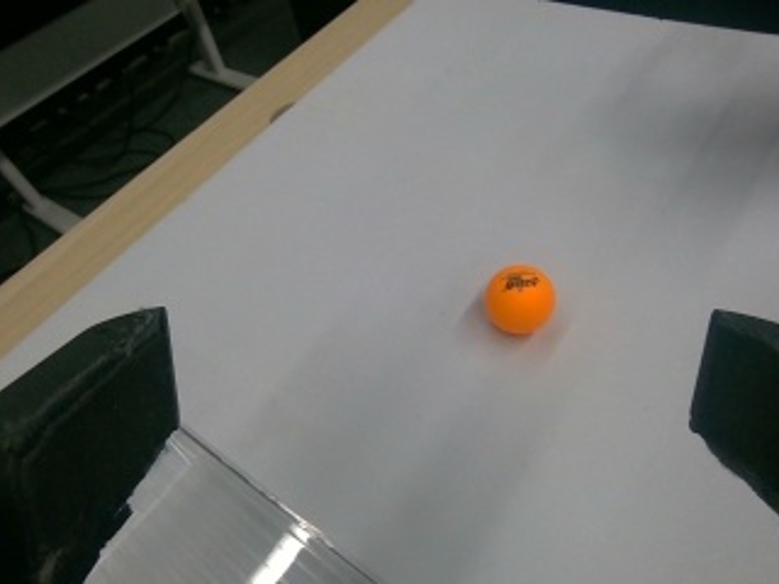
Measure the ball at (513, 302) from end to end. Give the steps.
Actual size ≈ 4.1 cm
Edges: (485, 312), (554, 289)
Size in the image = sqrt((554 - 485)^2 + (312 - 289)^2) = 73 px
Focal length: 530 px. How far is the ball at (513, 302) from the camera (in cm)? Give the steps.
Depth = focal length * actual size / size in the image = 530 * 4.1 / 73 = 29.8 cm
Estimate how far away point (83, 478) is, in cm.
6.3
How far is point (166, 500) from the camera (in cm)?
29.0
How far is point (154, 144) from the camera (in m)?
1.74
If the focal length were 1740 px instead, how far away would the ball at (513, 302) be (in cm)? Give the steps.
Depth = focal length * actual size / size in the image = 1740 * 4.1 / 73 = 97.7 cm
